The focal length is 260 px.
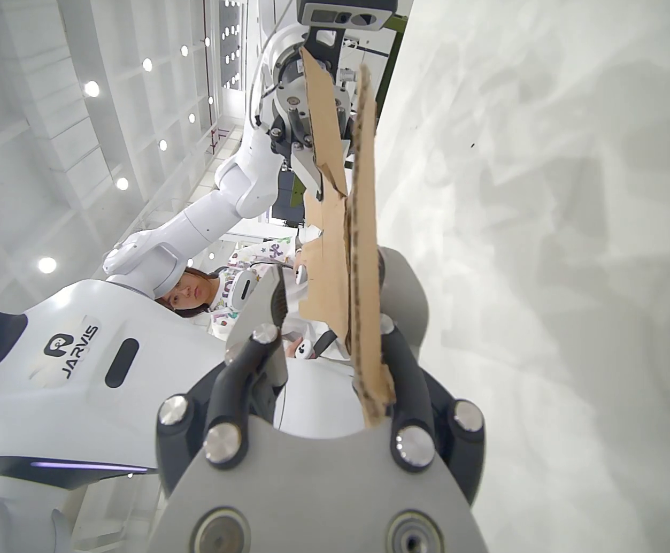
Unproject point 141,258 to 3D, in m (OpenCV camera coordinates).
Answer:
(-0.384, -0.037, 0.486)

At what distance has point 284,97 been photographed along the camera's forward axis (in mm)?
218

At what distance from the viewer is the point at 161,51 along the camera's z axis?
3934mm

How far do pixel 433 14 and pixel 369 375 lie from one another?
508 millimetres

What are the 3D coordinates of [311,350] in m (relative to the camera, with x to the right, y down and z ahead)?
(-0.080, 0.236, 0.854)

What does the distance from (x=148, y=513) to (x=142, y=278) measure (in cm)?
521.1

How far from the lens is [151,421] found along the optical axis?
341mm

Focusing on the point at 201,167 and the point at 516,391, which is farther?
the point at 201,167

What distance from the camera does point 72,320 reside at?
12.85 inches

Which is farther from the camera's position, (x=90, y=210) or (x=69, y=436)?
(x=90, y=210)

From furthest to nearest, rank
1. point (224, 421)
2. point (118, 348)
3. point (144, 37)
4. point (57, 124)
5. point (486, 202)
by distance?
point (144, 37)
point (57, 124)
point (118, 348)
point (486, 202)
point (224, 421)

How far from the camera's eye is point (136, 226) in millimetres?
4464

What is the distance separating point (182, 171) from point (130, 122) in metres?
1.377

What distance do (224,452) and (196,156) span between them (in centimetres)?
688.9

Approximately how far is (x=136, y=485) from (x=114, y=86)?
238.46 inches

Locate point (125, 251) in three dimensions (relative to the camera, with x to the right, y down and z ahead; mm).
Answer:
(-412, -51, 479)

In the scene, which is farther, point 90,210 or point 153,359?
point 90,210

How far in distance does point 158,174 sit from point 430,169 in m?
6.000

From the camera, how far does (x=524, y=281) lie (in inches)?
7.64

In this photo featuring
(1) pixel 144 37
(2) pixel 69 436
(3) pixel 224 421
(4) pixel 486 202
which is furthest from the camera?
(1) pixel 144 37

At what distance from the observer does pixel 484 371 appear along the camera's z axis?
0.232 m

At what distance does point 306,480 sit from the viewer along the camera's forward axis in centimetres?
5.4

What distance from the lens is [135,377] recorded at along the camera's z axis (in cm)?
34.3
